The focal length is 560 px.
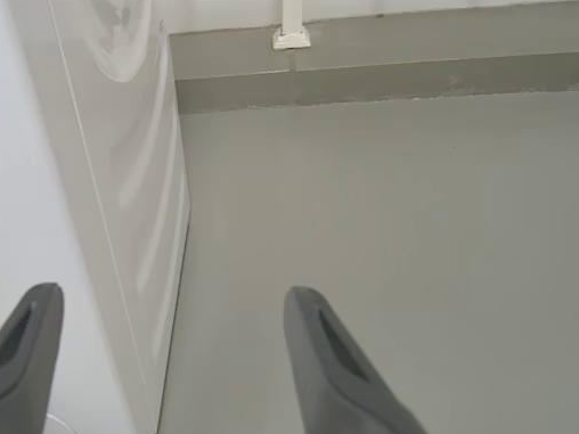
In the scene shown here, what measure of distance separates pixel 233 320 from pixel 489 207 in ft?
1.228

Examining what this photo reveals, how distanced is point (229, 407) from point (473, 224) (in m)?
0.395

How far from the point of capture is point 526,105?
100.2 cm

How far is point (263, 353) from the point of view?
60.3 cm

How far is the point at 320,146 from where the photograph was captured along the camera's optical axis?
3.029 feet

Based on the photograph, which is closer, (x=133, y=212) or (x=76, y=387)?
(x=76, y=387)

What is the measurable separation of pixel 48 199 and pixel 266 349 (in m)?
0.369

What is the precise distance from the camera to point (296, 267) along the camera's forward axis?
0.710 m

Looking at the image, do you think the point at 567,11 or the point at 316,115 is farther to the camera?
the point at 567,11

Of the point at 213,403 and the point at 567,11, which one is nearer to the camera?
the point at 213,403

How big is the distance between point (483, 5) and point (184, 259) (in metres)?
0.828

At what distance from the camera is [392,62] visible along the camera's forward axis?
3.303 ft

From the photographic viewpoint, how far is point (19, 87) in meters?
0.249

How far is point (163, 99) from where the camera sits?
0.583m

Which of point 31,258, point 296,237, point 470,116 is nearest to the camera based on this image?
point 31,258

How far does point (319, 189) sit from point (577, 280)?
320mm

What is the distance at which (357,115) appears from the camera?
3.267ft

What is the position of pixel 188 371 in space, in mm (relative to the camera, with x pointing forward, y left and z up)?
(584, 105, -164)

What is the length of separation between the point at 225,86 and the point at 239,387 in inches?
23.30

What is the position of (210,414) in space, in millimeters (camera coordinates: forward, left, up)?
(545, 76, -192)

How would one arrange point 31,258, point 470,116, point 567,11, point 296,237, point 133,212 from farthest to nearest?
point 567,11, point 470,116, point 296,237, point 133,212, point 31,258

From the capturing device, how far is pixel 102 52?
362 mm

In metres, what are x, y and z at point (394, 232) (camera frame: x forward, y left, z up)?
(0.758, -0.128, -0.020)
